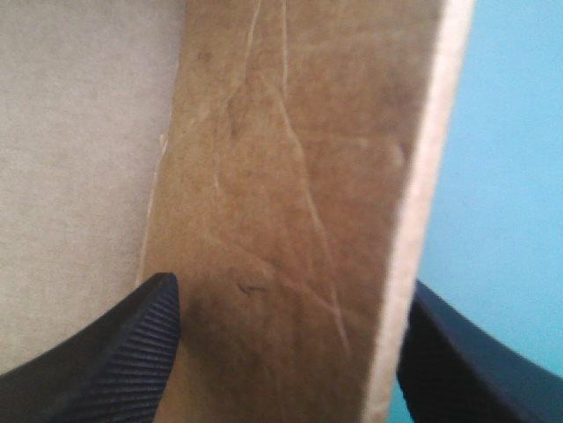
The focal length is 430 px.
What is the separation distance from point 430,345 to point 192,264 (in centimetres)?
7.0

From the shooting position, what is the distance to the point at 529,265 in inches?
6.52

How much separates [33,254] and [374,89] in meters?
0.154

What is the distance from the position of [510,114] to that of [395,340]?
119mm

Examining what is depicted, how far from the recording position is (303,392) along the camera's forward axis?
8.5 cm

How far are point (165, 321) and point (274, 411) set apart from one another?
0.115ft

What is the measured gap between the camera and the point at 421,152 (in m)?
0.068

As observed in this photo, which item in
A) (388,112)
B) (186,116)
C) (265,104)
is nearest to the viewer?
(388,112)

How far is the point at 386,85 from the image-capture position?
7.5 centimetres

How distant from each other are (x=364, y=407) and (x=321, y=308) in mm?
18

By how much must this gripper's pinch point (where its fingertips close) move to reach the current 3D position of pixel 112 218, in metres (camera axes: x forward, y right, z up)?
(0.049, -0.067, 0.022)

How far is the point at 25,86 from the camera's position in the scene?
164 millimetres

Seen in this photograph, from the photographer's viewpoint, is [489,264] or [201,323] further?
[489,264]

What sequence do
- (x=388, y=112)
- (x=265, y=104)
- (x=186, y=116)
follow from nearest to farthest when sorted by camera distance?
1. (x=388, y=112)
2. (x=265, y=104)
3. (x=186, y=116)

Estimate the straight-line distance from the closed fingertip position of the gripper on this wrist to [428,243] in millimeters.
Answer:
71

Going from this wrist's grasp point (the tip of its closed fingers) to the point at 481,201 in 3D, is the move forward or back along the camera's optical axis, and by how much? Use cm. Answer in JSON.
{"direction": "forward", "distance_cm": 4.0}

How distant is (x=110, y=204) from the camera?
170mm

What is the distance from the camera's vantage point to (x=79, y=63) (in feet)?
0.535

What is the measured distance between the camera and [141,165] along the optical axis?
16.9 cm

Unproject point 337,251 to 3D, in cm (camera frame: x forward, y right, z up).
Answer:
(8.1, 1.1, -1.1)

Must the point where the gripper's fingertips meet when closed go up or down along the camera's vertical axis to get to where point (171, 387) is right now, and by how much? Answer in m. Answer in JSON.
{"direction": "down", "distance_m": 0.028}

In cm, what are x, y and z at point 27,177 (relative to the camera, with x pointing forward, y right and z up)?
(16.8, -9.7, 0.5)

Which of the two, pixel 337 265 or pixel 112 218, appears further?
pixel 112 218

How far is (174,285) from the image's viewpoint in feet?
0.380

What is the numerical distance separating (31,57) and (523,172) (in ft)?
0.611

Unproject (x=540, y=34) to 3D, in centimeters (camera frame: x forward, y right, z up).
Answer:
(15.3, 9.1, 5.4)

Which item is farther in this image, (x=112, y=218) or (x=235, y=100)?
(x=112, y=218)
